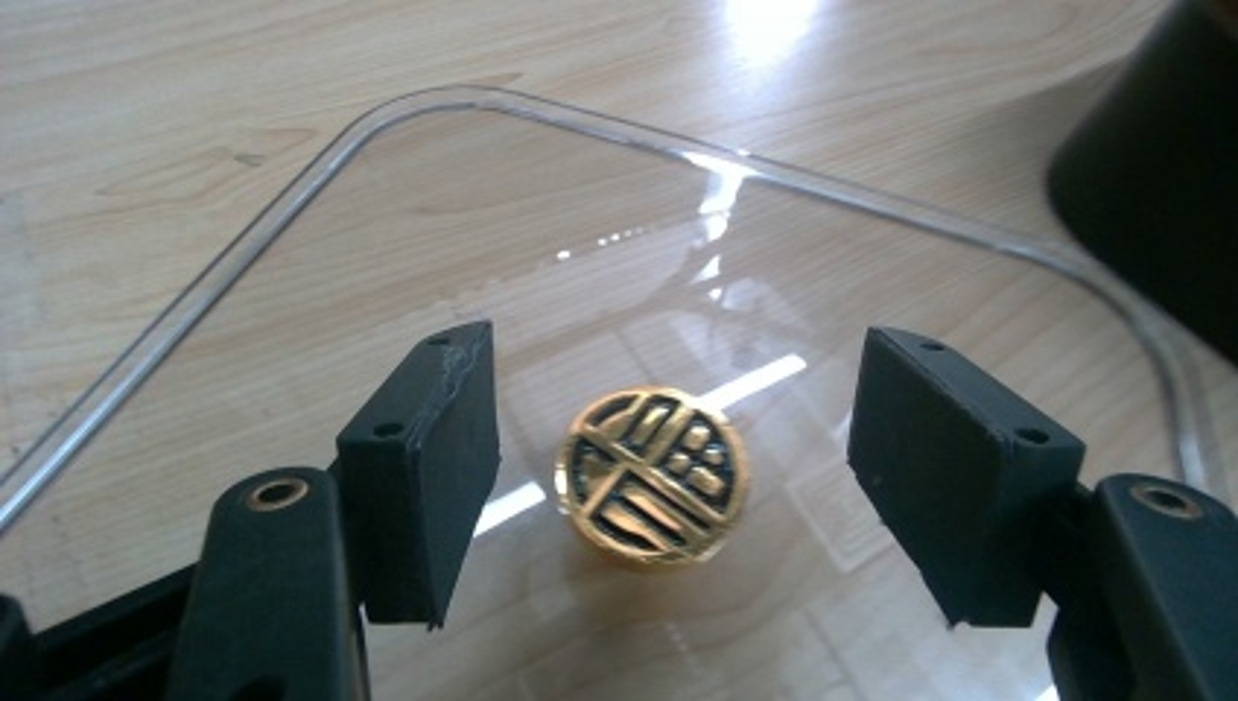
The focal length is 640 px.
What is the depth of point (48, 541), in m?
0.126
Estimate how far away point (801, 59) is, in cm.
24.4
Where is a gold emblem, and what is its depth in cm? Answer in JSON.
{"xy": [652, 465], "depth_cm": 10.9}
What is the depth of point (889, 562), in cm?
13.6
